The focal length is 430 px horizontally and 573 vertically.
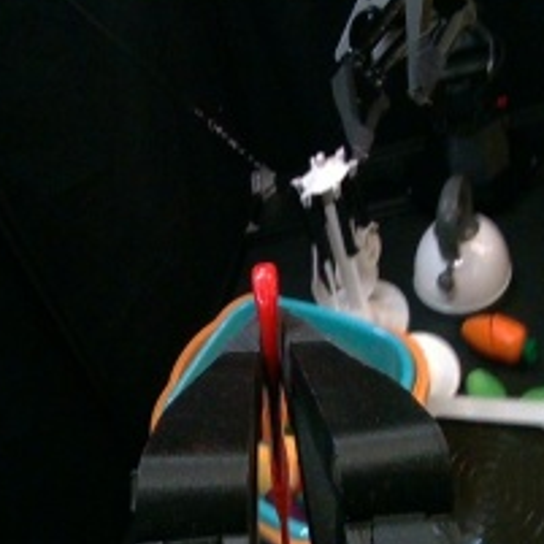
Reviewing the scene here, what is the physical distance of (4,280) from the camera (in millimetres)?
415

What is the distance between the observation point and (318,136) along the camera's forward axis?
966 millimetres

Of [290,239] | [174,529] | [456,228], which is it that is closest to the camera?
[174,529]

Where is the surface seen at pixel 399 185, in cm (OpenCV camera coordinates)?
(24.0, -12.3, 80.7)

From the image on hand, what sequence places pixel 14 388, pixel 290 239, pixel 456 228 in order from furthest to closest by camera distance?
pixel 290 239, pixel 456 228, pixel 14 388

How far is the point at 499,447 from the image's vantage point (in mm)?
408

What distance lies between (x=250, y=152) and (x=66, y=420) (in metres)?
0.652

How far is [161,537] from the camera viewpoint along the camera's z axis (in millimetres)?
69

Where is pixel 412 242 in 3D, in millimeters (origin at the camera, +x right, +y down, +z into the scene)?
(229, -36, 696)

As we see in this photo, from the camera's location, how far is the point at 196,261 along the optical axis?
0.735 metres

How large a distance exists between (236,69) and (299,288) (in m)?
0.427

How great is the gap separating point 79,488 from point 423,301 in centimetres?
47.8

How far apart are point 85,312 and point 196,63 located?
1.513 feet

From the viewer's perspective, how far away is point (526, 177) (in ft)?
2.247

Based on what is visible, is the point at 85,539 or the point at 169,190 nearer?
the point at 85,539

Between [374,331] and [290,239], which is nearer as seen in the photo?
[374,331]

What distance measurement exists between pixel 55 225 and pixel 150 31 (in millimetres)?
331

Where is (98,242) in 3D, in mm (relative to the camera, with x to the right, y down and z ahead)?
(-221, -28, 534)

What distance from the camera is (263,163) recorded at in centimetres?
102.3

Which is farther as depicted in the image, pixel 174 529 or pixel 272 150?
pixel 272 150

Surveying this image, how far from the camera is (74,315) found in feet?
1.599

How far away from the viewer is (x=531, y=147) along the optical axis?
72.6 cm

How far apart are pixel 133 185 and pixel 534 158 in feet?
2.102
